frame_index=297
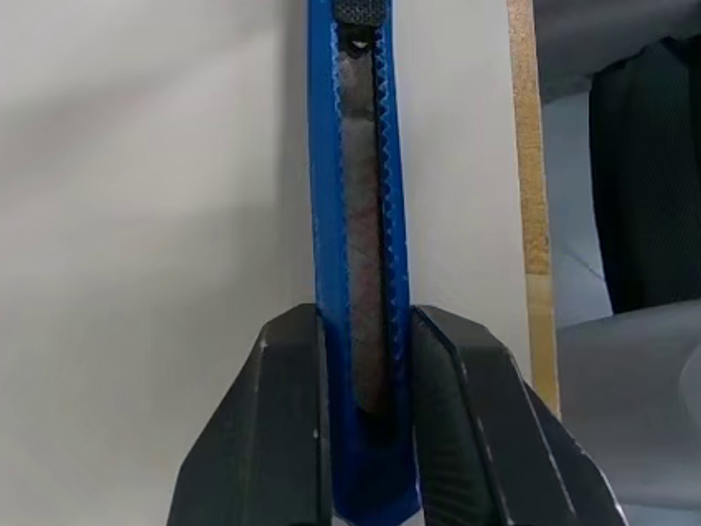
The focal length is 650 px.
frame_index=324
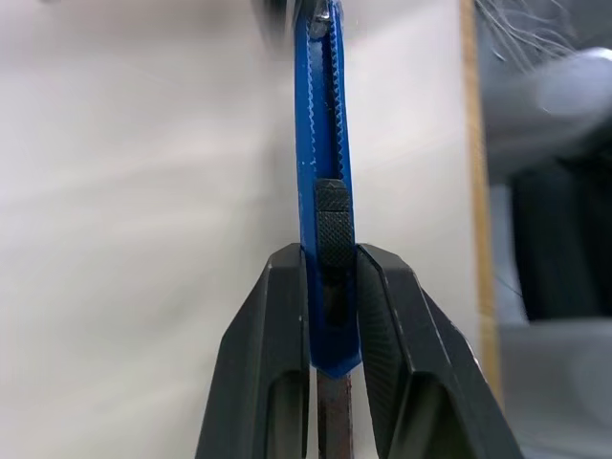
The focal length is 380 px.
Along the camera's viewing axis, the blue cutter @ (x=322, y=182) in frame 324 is 9.8cm out.
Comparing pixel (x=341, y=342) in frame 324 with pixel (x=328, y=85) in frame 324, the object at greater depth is pixel (x=328, y=85) in frame 324.
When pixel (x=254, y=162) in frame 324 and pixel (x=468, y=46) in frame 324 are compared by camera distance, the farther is pixel (x=468, y=46) in frame 324.
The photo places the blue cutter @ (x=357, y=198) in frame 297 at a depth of 10.2cm.
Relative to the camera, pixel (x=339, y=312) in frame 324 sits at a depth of 9.1cm.
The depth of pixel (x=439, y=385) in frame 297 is 7.9cm.
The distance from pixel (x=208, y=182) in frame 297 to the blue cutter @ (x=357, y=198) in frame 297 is 3.0cm.
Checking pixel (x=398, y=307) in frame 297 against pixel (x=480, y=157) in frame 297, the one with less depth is pixel (x=398, y=307) in frame 297.
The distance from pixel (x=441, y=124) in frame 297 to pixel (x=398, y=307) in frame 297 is 4.8cm.
